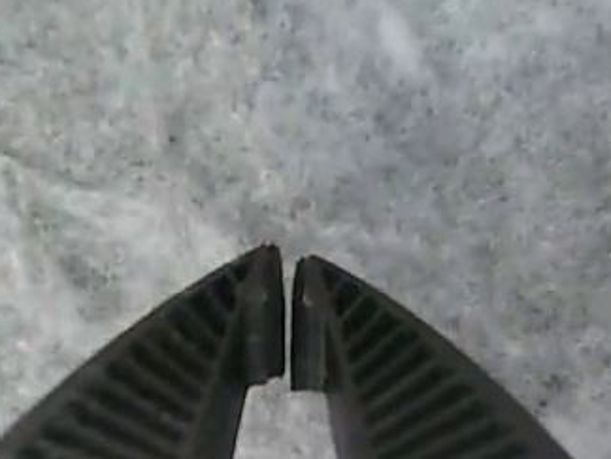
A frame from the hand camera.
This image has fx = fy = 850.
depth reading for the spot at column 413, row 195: 139 mm.
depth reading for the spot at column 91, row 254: 140 mm.
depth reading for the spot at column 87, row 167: 135 mm.
